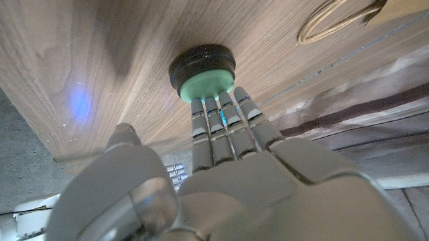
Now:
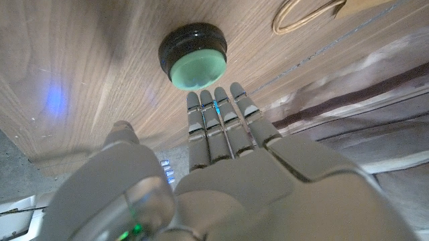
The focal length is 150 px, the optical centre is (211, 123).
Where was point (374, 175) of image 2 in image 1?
[402, 189]
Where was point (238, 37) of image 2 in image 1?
[262, 48]
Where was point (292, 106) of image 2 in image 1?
[309, 113]
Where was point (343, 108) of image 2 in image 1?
[366, 116]
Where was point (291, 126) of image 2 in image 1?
[308, 133]
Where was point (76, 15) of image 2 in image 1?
[114, 34]
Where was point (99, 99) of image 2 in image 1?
[123, 107]
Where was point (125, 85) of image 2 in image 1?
[149, 94]
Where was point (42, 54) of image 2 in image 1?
[80, 69]
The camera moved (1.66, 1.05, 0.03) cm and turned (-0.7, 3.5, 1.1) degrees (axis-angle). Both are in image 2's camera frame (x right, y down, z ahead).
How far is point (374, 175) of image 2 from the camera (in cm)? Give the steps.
Same point in image 1: (402, 189)
Lens distortion: small, but non-square pixels can throw off triangulation
Estimated depth ≈ 42.7 cm
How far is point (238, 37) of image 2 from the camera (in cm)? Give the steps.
Same point in image 1: (262, 48)
Lens distortion: small, but non-square pixels can throw off triangulation
Estimated depth ≈ 19.6 cm
